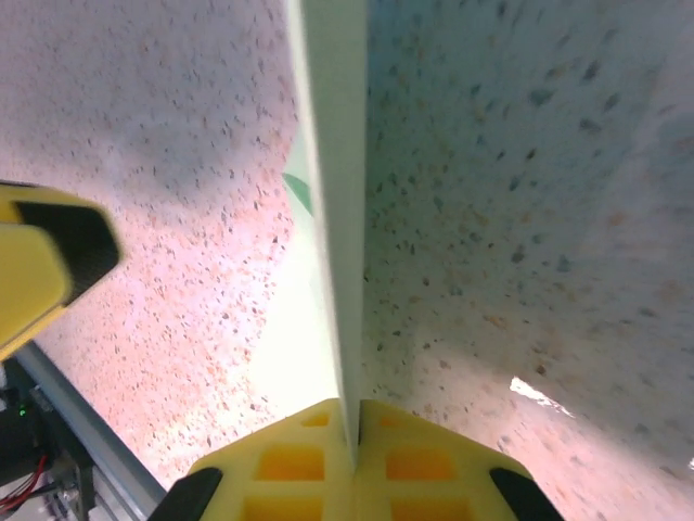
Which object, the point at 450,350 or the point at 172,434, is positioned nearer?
the point at 450,350

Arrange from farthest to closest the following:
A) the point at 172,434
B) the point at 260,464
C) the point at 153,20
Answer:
the point at 172,434
the point at 153,20
the point at 260,464

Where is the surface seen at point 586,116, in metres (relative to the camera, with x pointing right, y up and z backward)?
(0.048, 0.030, -0.085)

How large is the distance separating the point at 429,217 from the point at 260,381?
101mm

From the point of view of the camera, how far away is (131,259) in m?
0.227

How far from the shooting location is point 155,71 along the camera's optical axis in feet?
0.594

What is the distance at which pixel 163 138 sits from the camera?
18.7 centimetres

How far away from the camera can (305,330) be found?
14.9cm

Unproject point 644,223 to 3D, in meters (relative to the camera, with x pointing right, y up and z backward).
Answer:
(0.058, 0.008, -0.082)

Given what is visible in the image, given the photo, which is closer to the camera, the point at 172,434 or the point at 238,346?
the point at 238,346

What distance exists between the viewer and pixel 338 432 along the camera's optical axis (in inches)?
2.95

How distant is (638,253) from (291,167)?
9.9 cm

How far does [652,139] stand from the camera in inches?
3.09

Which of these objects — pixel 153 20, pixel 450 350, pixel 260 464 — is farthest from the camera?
pixel 153 20

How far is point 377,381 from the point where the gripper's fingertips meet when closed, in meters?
0.039

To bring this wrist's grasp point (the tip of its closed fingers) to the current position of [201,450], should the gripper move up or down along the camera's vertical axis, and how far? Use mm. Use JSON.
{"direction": "down", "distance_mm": 60}

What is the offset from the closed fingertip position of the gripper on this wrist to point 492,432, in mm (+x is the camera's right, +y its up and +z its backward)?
(36, -9, -17)

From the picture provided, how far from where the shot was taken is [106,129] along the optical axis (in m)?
0.221

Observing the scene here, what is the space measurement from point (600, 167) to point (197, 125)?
14.3 centimetres

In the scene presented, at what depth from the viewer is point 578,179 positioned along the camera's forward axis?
8.7 centimetres

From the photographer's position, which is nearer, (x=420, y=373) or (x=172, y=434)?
(x=420, y=373)

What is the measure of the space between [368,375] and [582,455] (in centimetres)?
6.1

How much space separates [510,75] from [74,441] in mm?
415

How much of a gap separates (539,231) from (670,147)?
2.8cm

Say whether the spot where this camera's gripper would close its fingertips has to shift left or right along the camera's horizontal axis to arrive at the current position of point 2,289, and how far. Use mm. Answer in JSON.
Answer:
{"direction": "left", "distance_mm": 62}

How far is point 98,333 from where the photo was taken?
0.278 m

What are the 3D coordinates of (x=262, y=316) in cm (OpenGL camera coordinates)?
(-3.3, -2.0, -16.3)
